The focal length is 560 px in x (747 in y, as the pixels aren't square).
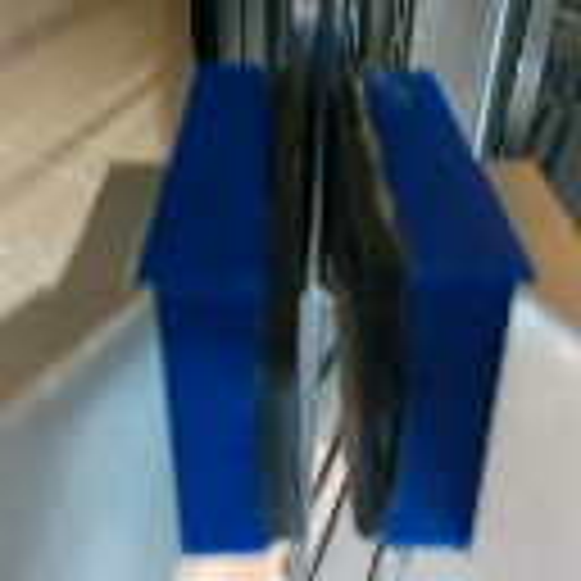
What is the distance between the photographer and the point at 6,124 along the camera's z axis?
17.4 cm

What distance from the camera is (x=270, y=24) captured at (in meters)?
0.237

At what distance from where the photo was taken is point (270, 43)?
0.240 metres

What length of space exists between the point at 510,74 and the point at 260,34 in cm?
11.1

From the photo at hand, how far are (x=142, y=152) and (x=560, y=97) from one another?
22.9 cm

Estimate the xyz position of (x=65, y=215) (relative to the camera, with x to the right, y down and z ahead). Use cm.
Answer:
(-8.1, -2.0, 20.2)

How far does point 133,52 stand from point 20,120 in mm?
49

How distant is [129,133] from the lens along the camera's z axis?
21.7 centimetres

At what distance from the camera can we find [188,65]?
236mm

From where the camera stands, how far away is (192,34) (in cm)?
22.4

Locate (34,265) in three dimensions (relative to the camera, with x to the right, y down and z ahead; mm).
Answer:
(-89, -6, 196)

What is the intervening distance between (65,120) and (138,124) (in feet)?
0.110

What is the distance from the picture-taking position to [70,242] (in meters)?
0.207

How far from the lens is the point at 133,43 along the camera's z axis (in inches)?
8.19

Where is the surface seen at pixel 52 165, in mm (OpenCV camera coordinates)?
(-81, -31, 192)

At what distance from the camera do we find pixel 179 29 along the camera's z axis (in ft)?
0.742

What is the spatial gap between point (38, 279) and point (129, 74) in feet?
0.213
